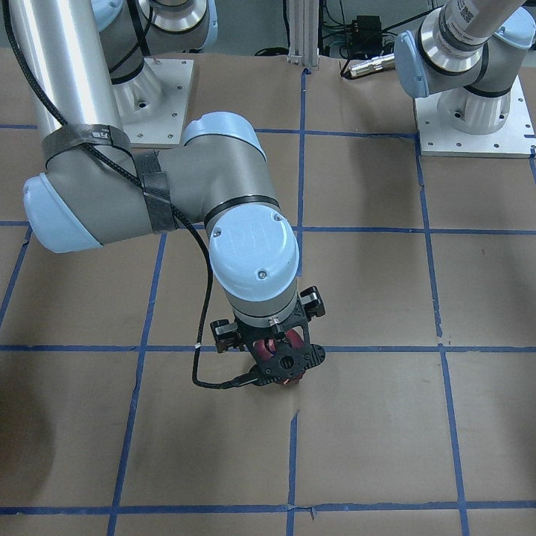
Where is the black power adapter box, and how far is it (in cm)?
(363, 36), 223.9 cm
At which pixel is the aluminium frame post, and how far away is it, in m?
(303, 42), 1.145 m
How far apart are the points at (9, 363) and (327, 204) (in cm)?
59.8
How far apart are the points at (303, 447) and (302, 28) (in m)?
0.853
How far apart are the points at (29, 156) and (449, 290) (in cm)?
86.0
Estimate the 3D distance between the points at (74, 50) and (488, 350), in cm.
71.3
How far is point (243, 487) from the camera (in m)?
0.744
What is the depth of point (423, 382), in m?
0.834
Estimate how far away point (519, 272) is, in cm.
94.9
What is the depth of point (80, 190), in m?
0.464
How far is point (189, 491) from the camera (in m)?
0.738
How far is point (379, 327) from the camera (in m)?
0.874
